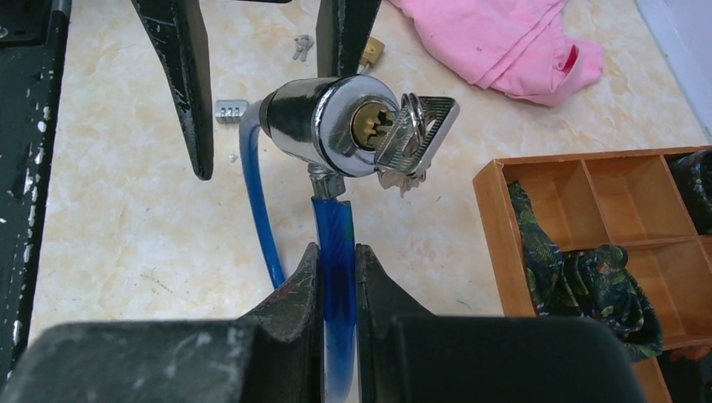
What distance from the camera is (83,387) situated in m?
0.030

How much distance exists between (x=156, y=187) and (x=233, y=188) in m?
0.071

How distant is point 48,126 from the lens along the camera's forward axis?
34.8 cm

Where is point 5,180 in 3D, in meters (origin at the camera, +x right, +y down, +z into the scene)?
(-0.317, -0.022, 0.324)

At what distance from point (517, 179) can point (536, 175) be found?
0.061ft

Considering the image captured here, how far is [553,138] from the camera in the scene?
1.314 ft

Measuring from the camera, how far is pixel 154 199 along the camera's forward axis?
0.334m

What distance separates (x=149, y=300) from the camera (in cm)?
30.4

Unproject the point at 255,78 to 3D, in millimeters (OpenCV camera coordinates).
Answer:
(-108, -135, 389)

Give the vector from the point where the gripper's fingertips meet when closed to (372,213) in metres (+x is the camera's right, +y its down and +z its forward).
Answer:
(0.019, -0.011, 0.201)

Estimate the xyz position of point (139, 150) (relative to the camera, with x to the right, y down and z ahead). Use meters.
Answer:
(-0.209, -0.052, 0.349)

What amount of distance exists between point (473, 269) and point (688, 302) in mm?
198

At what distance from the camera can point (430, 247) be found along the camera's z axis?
34.4 centimetres

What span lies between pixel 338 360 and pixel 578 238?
1.038ft

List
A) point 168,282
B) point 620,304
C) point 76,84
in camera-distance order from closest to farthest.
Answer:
point 620,304
point 168,282
point 76,84

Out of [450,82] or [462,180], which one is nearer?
[462,180]

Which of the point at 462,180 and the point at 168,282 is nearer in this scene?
the point at 168,282

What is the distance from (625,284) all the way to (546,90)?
0.666 feet

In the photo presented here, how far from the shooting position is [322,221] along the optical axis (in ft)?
0.372

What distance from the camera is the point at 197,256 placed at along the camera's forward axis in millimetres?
320

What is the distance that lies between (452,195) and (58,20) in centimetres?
46.0

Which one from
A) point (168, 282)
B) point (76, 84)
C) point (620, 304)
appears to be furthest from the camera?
point (76, 84)

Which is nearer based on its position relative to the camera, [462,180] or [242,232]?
[242,232]

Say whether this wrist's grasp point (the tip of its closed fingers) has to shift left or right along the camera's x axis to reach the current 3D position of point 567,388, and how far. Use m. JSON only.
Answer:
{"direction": "right", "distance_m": 0.022}

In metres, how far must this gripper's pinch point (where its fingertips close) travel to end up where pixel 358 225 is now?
0.195

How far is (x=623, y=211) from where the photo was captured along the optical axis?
374 mm

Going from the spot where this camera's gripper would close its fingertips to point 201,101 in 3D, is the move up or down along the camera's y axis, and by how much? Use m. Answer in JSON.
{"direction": "up", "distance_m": 0.056}
